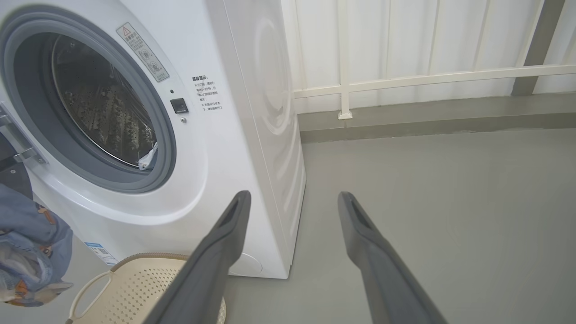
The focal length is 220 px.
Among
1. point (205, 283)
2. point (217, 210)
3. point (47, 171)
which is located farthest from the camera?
point (47, 171)

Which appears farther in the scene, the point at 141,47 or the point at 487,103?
the point at 487,103

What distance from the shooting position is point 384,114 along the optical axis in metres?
1.202

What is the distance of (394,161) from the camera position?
0.943 metres

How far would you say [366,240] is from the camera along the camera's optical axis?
0.261 feet

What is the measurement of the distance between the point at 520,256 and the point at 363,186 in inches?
18.36

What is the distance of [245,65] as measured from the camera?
341mm

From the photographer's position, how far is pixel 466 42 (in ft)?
3.213

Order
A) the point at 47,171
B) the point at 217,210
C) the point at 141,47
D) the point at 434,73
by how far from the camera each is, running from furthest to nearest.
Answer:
the point at 434,73 > the point at 47,171 > the point at 217,210 > the point at 141,47

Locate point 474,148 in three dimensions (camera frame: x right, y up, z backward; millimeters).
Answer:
(802, 128, -912)

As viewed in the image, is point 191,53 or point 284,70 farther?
point 284,70

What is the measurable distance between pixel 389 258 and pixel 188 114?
36.0 centimetres

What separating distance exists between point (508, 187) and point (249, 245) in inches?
33.62

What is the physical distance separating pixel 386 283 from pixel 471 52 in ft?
4.604

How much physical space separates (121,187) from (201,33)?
393 mm

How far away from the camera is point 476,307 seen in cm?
44.4

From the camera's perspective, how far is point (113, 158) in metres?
0.546

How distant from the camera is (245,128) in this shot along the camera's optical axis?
1.117ft

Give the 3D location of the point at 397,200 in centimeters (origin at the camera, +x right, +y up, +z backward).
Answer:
(38.0, -7.5, -74.9)

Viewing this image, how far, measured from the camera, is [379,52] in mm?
1070

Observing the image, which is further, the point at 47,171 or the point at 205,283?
the point at 47,171

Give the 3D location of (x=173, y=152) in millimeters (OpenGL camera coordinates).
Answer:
(-206, 47, -404)

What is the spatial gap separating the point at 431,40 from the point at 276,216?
1.132 metres
